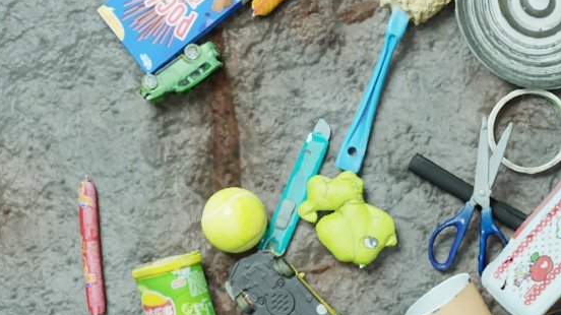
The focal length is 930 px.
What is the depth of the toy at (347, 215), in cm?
95.1
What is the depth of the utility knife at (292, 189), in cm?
96.1
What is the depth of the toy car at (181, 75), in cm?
94.3
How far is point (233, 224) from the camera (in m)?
0.91
